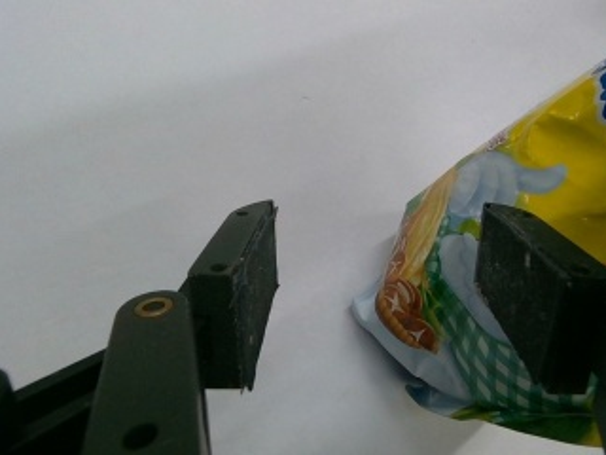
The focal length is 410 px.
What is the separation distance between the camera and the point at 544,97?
28.4 cm

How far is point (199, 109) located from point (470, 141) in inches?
6.18

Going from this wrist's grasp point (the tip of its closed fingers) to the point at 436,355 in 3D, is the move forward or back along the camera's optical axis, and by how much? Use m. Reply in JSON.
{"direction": "forward", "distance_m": 0.025}

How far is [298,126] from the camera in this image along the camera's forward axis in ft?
0.698

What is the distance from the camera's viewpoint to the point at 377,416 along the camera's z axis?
15.9 centimetres

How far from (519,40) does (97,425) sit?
1.197 ft

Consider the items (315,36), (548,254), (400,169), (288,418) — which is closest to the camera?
(548,254)

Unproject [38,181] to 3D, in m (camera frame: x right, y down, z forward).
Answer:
(-0.102, -0.018, 0.168)

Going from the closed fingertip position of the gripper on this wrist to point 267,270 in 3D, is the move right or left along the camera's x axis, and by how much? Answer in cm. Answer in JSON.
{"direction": "left", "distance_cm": 2.7}

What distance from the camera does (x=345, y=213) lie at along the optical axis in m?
0.197

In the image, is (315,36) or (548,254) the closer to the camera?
(548,254)

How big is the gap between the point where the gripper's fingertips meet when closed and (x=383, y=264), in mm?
83

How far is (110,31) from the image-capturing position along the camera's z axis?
20.9 cm

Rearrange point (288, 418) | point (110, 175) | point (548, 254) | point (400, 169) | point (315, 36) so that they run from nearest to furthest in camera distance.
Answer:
1. point (548, 254)
2. point (288, 418)
3. point (110, 175)
4. point (400, 169)
5. point (315, 36)

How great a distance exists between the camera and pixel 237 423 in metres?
0.147

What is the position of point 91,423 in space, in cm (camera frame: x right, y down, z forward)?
(-2.4, 2.2, 4.9)

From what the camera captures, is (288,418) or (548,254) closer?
(548,254)

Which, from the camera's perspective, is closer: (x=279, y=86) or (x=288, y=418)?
(x=288, y=418)

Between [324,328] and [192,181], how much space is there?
86 mm

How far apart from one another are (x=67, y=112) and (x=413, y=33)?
0.215 metres

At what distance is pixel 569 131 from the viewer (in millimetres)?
110

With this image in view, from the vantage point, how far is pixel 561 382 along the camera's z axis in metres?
0.070

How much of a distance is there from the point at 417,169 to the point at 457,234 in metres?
0.101

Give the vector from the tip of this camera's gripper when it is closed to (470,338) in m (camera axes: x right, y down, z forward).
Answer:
(0.032, 0.032, 0.011)

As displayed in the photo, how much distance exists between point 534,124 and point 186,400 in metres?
0.121

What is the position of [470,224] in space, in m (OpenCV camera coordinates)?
(0.052, -0.001, 0.123)

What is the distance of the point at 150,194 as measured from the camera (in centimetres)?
17.7
